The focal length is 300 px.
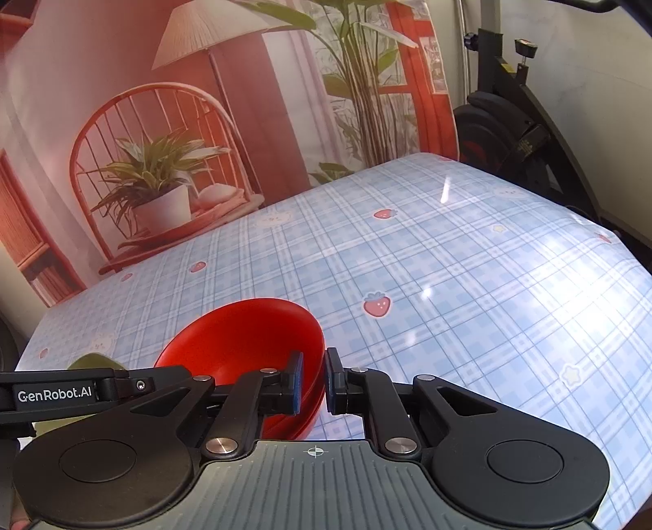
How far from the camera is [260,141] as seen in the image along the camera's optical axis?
587 mm

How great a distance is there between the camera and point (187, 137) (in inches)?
21.07

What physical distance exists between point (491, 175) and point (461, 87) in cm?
72.9

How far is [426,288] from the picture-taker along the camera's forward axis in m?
0.264

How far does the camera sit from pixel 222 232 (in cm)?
49.0

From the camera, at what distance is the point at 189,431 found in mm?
65

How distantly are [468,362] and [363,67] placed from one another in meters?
0.605

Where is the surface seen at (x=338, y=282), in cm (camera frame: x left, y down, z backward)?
(-2.5, -0.2, -30.5)

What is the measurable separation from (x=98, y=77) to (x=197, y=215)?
40.2 cm

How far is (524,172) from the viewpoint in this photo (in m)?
0.551

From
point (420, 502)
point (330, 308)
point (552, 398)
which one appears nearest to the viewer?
point (420, 502)

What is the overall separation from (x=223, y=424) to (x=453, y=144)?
30.81 inches

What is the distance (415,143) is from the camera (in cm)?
64.1

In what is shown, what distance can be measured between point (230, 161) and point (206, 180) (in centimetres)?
6.6

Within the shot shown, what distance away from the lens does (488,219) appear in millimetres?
309

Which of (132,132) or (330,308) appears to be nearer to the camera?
(330,308)

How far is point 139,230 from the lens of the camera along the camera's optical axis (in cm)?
62.3

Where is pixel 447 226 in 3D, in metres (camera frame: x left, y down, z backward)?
(-0.155, -0.068, -0.324)

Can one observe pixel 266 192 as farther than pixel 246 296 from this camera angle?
Yes

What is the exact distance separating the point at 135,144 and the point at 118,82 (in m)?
0.149

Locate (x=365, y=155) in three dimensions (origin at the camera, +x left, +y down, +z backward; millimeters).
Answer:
(-122, -298, -656)

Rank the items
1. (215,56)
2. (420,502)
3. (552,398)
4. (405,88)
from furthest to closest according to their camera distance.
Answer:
(405,88) → (215,56) → (552,398) → (420,502)

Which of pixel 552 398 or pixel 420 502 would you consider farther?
pixel 552 398
